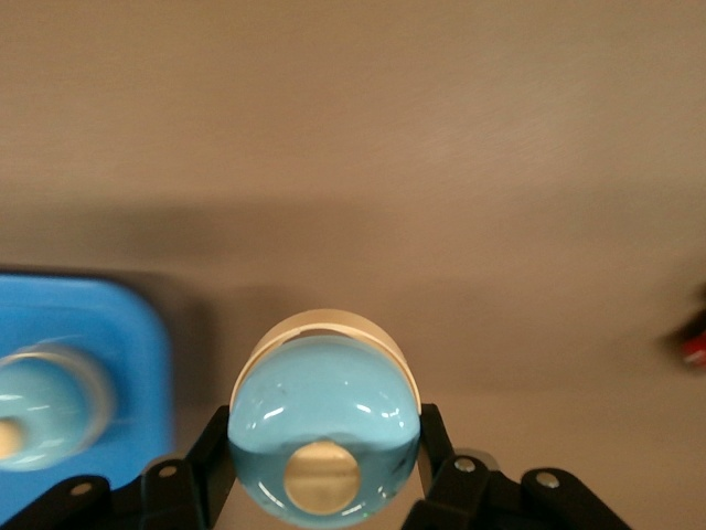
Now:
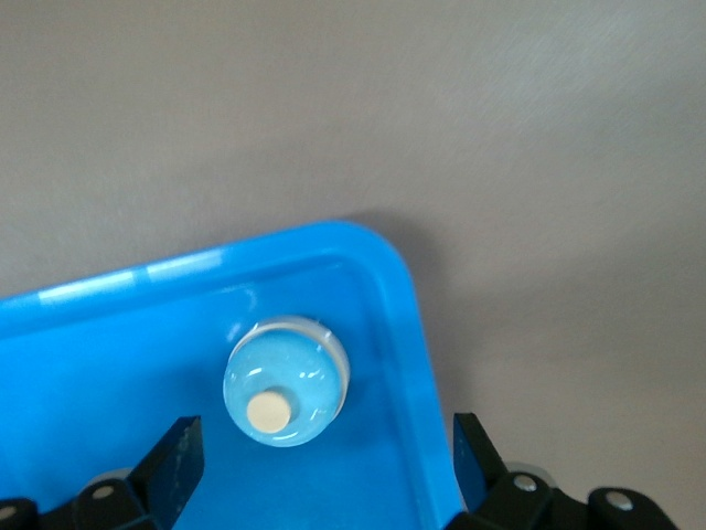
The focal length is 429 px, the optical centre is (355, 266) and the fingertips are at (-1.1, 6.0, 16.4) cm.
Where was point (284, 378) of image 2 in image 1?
[22, 409]
